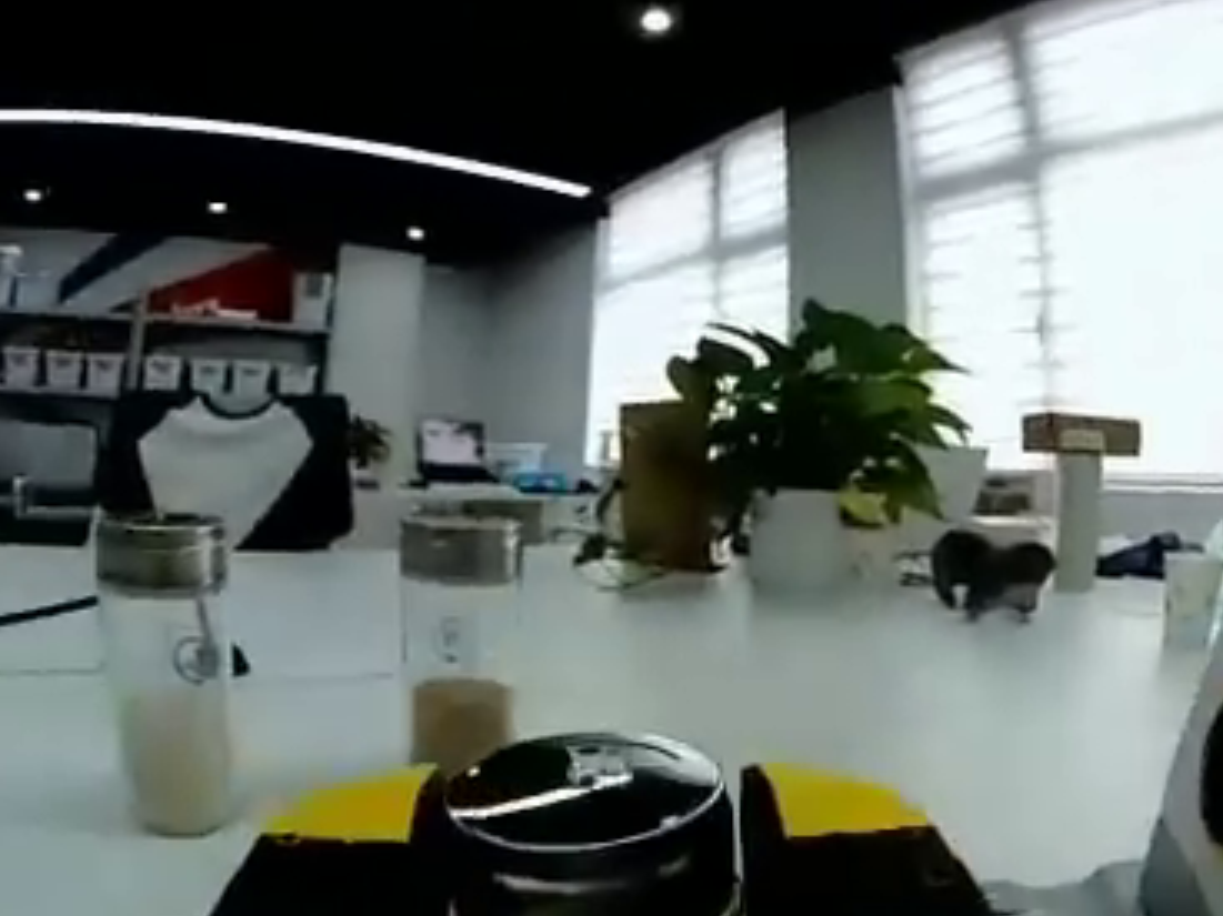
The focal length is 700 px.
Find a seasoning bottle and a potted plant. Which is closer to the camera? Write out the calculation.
Seasoning bottle: pixel (458, 561), depth ≈ 28.3 cm
Potted plant: pixel (828, 421), depth ≈ 79.5 cm
Compare the depths: 28.3 < 79.5
Closer: seasoning bottle
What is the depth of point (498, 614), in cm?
29.2
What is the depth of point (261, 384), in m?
4.496
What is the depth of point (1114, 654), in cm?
47.8
